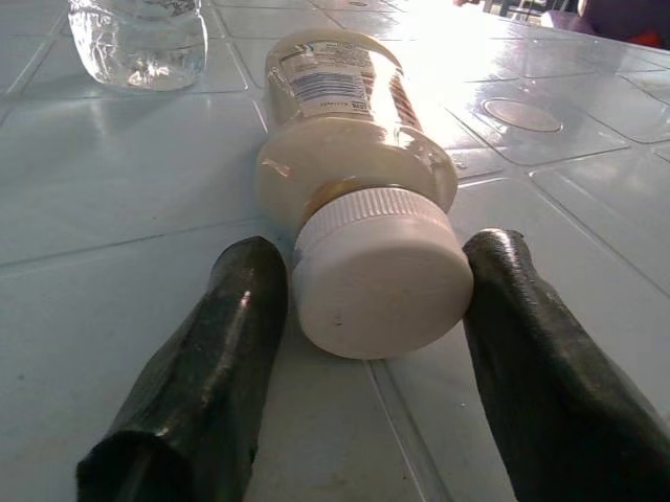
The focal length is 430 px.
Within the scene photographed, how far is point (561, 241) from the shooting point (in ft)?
0.50

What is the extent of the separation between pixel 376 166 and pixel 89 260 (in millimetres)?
81

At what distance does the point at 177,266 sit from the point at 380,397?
64 millimetres

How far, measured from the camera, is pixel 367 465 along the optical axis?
80 millimetres

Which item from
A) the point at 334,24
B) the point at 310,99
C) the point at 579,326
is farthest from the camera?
the point at 334,24

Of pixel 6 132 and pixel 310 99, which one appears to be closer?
pixel 310 99

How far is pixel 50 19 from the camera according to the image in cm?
27.5

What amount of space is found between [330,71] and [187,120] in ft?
0.26

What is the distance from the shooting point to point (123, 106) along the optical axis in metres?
0.19

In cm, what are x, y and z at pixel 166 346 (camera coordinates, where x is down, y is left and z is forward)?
(1.7, 2.8, 7.0)

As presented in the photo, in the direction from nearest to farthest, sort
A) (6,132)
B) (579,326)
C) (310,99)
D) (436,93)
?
1. (579,326)
2. (310,99)
3. (6,132)
4. (436,93)

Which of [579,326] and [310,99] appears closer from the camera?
[579,326]

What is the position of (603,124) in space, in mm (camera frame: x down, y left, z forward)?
(-76, -167, 260)

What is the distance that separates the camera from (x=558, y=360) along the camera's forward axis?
0.198 feet

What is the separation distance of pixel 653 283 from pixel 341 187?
0.381 ft

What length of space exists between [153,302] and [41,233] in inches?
1.77

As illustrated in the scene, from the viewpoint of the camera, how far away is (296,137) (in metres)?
0.11

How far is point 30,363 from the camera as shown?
0.09 meters

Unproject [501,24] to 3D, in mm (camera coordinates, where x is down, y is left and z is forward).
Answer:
(-262, -196, 491)

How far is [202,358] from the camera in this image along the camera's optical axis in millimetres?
64

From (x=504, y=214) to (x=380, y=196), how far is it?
0.304 ft

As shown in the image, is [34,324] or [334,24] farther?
[334,24]

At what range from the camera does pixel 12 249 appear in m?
0.11
